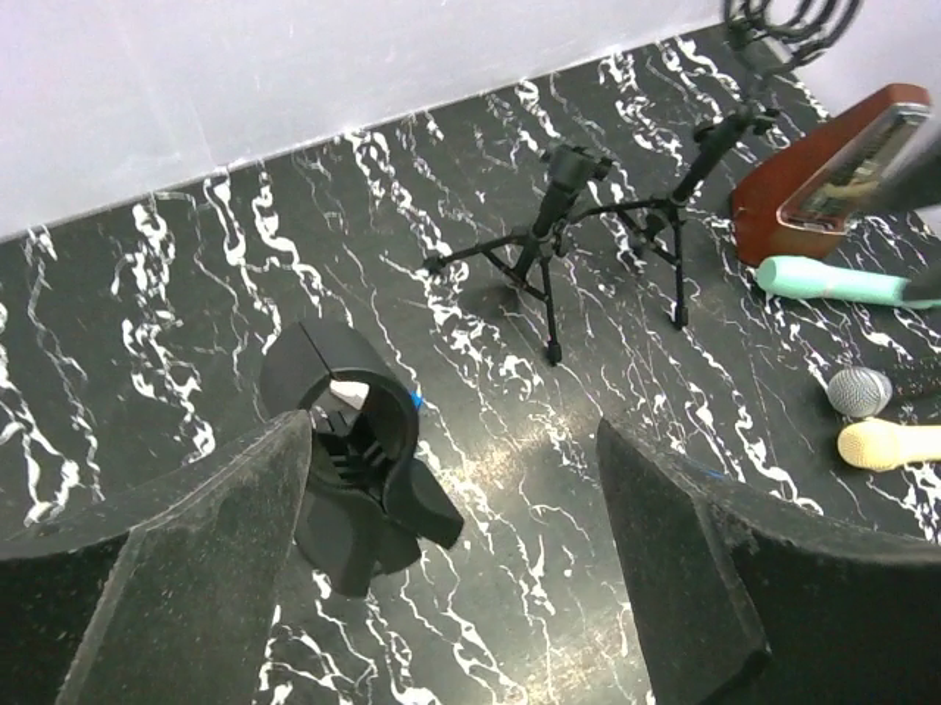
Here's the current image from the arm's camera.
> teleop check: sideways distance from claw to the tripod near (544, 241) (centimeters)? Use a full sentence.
Lining my fingers up with the tripod near (544, 241) takes a sideways move of 7.5 centimeters right.
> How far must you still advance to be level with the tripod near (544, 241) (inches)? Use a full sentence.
In the pointing direction, the distance still to close between the jaws and the tripod near (544, 241) is 12.5 inches.
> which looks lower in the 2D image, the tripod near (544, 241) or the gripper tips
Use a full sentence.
The gripper tips are lower in the 2D image.
